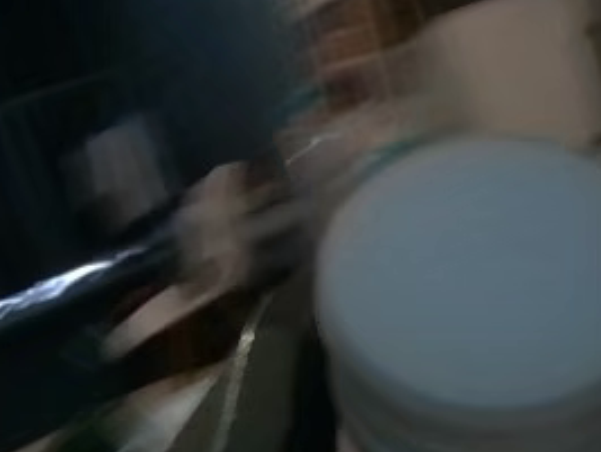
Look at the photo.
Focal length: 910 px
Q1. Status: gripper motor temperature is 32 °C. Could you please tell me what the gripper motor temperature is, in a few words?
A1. It is 32 °C.

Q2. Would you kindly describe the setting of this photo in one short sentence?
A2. It is a dim, cluttered place with many blurred objects close together.

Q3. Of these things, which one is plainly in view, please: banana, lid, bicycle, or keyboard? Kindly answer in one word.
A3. Lid

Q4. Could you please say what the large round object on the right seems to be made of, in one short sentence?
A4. It seems to be made of smooth plastic, though the blur makes it hard to be certain.

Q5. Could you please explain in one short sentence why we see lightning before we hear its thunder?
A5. Light travels much faster than sound, so the flash reaches us first.

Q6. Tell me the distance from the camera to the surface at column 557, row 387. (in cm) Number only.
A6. 7.6

